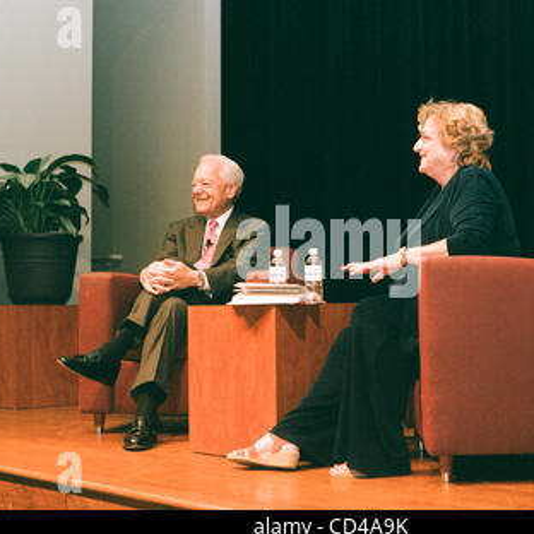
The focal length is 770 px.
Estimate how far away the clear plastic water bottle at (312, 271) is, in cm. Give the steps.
Edges: (313, 247), (313, 302)
Actual size ≈ 18.4 cm
Apparent size = 302 − 247 = 55 px
Distance from the camera = focal length × actual size ÷ apparent size = 770 × 18.4 ÷ 55 = 257.6 cm
